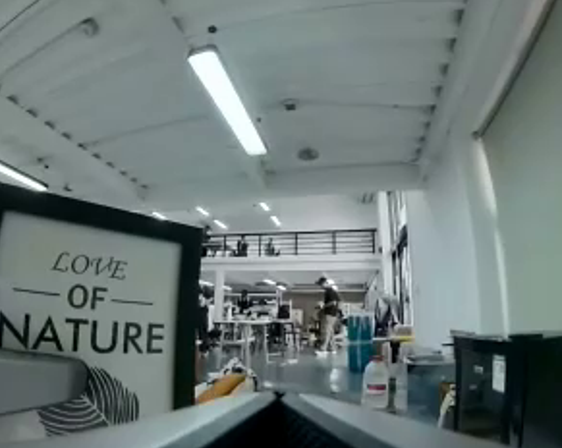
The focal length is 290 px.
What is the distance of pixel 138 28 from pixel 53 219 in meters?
2.185

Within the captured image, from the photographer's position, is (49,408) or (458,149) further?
(458,149)

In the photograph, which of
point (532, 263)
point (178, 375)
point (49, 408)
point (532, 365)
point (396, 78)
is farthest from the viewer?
point (396, 78)

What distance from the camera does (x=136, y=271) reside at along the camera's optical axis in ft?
0.623

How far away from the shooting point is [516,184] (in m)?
1.651

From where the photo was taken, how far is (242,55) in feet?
6.490

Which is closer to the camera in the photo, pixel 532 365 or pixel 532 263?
pixel 532 365

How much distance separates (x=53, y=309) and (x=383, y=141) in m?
3.193

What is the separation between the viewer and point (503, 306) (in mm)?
1706

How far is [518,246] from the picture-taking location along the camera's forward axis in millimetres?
1629

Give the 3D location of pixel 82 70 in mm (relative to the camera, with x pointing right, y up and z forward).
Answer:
(-1595, 1270, 1981)

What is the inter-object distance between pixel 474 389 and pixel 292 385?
9.358 ft

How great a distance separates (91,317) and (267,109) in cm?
262.2

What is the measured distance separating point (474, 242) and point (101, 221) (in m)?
2.323

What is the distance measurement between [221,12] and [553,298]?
2.583 meters

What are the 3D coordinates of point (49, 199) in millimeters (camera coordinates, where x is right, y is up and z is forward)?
(-151, 18, 162)

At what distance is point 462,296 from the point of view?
2094mm

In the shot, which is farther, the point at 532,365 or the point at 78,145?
the point at 78,145

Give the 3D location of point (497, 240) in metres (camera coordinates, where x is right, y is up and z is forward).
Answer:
(1.597, -0.095, 1.868)

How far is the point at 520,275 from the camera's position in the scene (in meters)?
1.587

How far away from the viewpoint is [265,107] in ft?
8.320

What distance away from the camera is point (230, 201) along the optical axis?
3.823 meters

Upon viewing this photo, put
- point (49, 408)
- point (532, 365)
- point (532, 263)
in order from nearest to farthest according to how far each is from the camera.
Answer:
point (49, 408), point (532, 365), point (532, 263)
